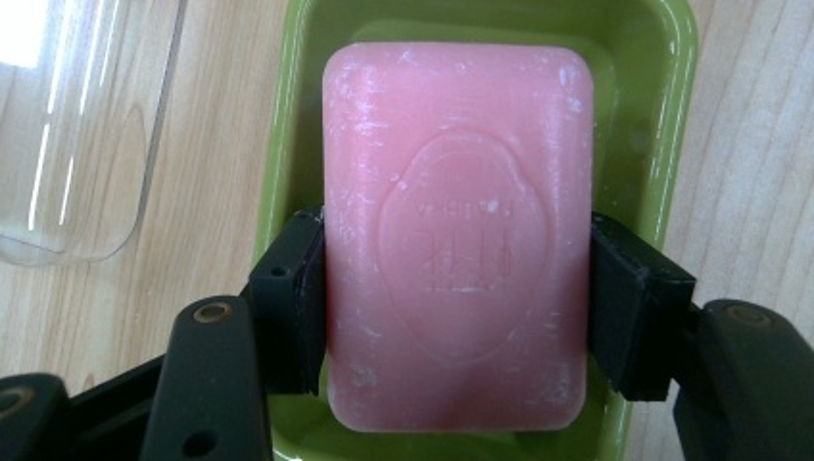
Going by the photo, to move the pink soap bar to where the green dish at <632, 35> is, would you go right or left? right
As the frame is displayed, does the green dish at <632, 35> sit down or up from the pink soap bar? up
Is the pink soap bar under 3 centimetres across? no
